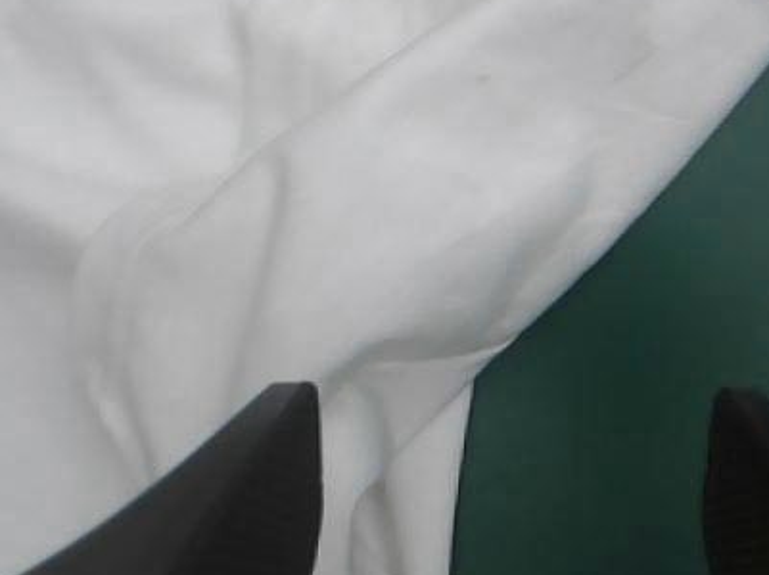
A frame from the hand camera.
How much more forward travel do the fingers need to be level with the sleeve at (499, 39)? (Unit: centimeters) Leave out the unit.
15.4

How much more forward travel do the fingers need to be level with the T-shirt at (286, 85)? (Unit: centimeters) Leave out the unit.
14.9

I'm the arm. In my wrist camera, how far is the T-shirt at (286, 85) above or below where I'm pointing? (Unit: centimeters) Leave out the unit. Count up as positive.
1.3

Looking at the image, does the T-shirt at (286, 85) sit to the right of the end effector? (yes/no)
No.

